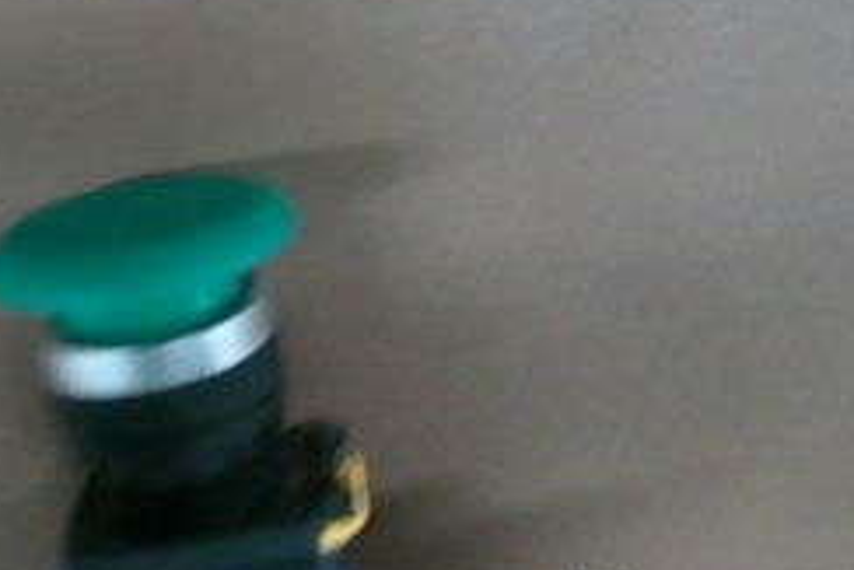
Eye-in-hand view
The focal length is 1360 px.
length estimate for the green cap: 0.038 m
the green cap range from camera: 0.165 m
